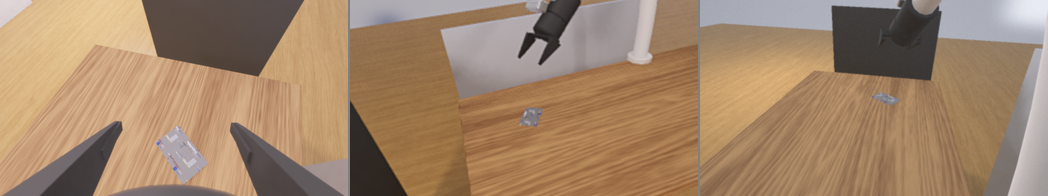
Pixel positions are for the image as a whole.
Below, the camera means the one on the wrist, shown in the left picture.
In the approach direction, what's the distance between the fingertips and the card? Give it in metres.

The card: 0.115 meters.

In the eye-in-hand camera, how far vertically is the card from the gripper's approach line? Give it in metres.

0.130 meters down.

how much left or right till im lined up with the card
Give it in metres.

Best guess: 0.009 meters right.

